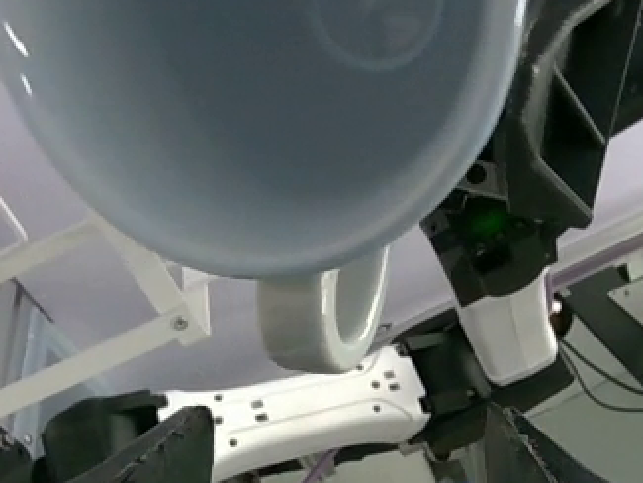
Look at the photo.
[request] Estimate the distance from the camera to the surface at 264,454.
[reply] 20.3 in
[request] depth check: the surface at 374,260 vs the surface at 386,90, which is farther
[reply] the surface at 374,260
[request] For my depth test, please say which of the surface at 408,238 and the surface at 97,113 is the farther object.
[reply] the surface at 408,238
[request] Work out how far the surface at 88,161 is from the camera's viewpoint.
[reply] 5.2 in
